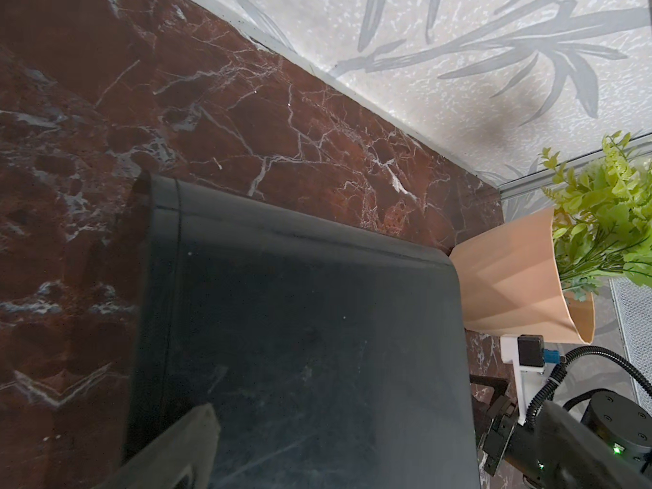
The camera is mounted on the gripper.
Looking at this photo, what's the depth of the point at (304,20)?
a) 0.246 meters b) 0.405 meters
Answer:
b) 0.405 meters
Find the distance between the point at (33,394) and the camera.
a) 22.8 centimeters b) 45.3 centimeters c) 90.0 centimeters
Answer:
a) 22.8 centimeters
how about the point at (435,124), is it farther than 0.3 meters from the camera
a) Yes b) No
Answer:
a) Yes
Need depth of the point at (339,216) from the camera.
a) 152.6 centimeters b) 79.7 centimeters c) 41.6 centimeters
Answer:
c) 41.6 centimeters
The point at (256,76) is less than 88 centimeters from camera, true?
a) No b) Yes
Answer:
b) Yes
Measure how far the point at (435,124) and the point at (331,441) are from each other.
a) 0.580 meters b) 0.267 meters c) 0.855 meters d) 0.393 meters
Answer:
a) 0.580 meters
